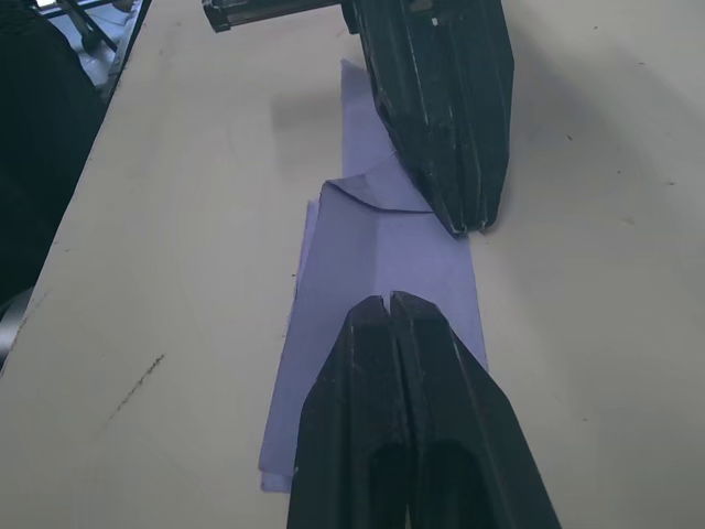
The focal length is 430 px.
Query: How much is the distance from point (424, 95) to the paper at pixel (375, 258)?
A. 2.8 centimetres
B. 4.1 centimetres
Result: B
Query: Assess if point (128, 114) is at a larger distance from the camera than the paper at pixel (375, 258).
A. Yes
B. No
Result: A
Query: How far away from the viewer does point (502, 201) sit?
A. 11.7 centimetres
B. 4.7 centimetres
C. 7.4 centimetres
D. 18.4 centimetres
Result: A
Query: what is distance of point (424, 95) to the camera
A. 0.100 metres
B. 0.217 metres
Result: A
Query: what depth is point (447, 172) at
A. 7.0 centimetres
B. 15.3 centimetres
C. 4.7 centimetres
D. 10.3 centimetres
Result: D
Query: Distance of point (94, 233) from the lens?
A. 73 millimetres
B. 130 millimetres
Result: B
